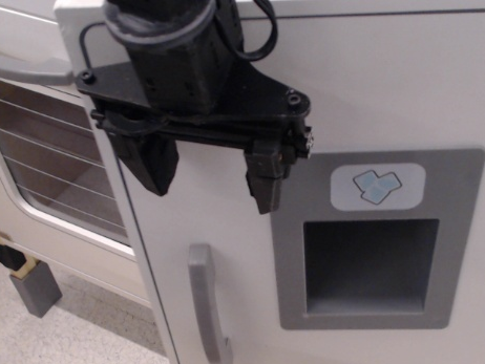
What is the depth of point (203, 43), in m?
0.236
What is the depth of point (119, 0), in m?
0.220
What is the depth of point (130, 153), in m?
0.291
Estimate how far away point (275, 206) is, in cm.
30.3
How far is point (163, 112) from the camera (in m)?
0.262
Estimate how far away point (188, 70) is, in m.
0.238
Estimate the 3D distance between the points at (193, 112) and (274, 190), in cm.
5.2
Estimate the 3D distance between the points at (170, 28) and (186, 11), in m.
0.009
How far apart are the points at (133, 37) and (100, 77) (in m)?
0.063
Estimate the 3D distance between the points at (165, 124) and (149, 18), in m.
0.069
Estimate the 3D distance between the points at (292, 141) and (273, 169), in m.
0.014
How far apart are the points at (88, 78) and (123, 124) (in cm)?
2.4
